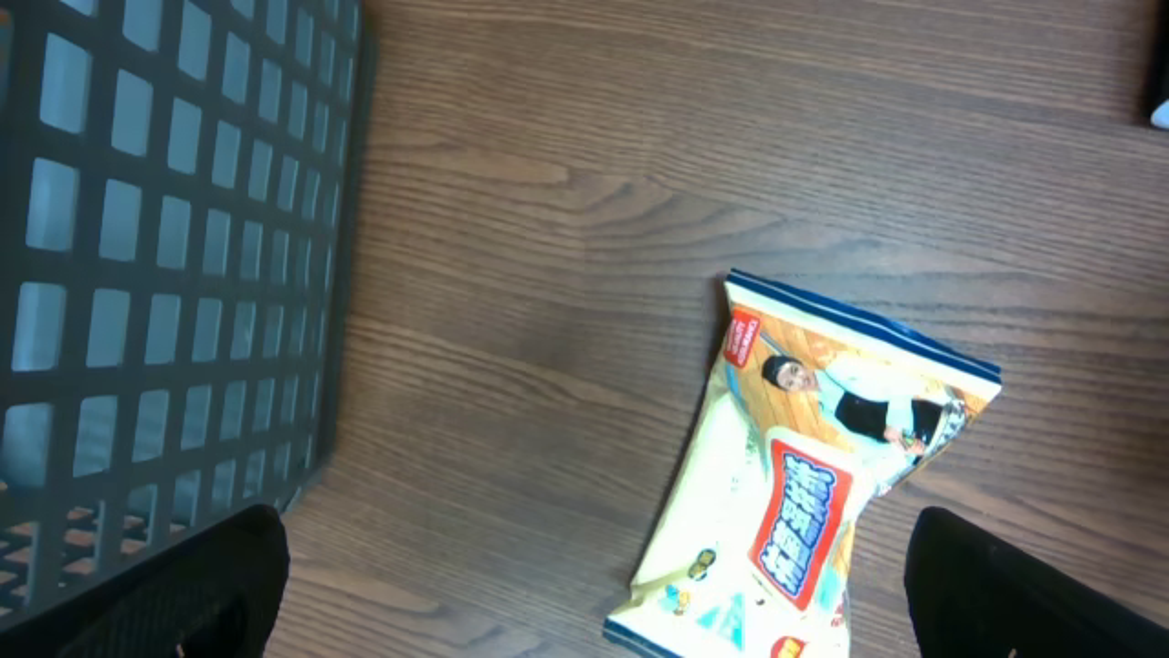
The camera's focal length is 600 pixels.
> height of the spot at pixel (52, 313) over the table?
Its height is 20.8 centimetres.
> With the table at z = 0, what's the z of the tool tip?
The tips are 26.4 centimetres up.
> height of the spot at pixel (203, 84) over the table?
Its height is 15.9 centimetres.
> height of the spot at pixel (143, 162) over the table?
It's 18.2 centimetres up.
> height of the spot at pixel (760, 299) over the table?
It's 3.5 centimetres up.
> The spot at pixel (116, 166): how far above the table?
Its height is 19.2 centimetres.
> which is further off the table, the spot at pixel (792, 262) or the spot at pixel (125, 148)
It's the spot at pixel (125, 148).
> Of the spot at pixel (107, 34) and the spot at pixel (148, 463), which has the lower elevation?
It's the spot at pixel (148, 463).
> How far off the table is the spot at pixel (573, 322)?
It's 0.0 centimetres up.
